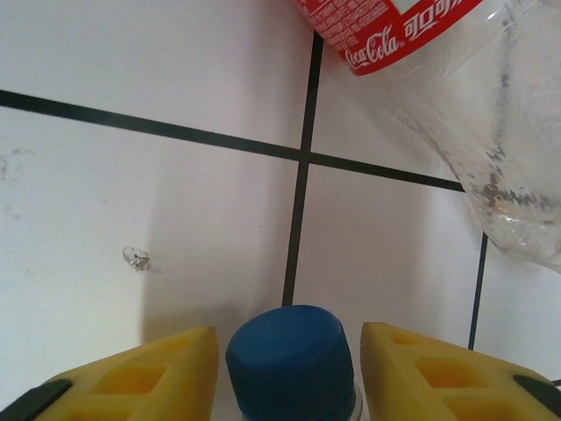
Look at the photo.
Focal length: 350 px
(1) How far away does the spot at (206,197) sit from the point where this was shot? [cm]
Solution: Somewhere near 10.4 cm.
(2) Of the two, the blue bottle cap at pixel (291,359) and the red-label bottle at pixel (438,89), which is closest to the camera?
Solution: The closer one is the blue bottle cap.
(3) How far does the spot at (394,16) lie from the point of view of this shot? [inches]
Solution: Close to 3.0 in.
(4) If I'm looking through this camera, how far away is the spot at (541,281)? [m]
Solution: About 0.182 m from the camera.
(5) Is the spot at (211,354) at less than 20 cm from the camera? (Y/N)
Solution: Y.
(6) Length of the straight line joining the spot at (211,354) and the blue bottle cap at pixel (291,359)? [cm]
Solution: I'd say 2.4 cm.
